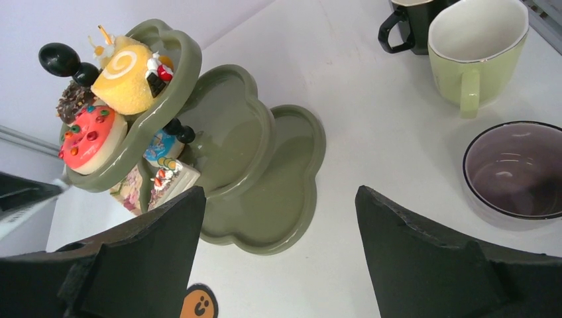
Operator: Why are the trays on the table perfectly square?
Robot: They aren't square; the trays have rounded, wavy edges.
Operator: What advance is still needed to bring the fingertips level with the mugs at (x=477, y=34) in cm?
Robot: 21.9 cm.
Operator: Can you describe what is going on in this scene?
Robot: A white table holds some green trays with wavy edges, and one of them is tilted up with colourful toy-like cakes on it. On the right are a pale green mug, a dark mug behind it and a dark round cup or bowl. Two dark gripper fingers reach in from the bottom of the view.
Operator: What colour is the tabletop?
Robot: White.
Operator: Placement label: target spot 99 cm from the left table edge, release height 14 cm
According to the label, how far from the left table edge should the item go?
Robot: The label says it should go 99 cm from the left table edge.
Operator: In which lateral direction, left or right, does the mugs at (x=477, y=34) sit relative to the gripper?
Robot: Right.
